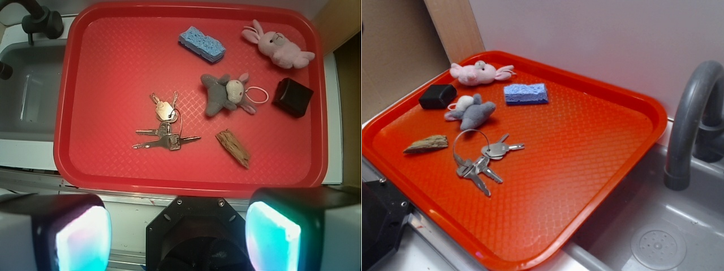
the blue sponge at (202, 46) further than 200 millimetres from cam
Yes.
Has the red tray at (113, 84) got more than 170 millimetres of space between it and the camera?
Yes.
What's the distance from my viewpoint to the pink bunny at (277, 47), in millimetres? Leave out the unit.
264
